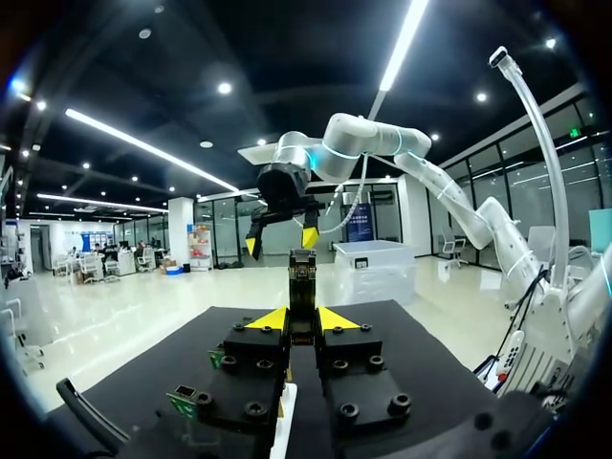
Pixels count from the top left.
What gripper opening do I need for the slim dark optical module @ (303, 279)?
14 millimeters
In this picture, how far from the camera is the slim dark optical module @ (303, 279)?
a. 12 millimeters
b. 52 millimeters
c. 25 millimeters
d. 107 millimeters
d
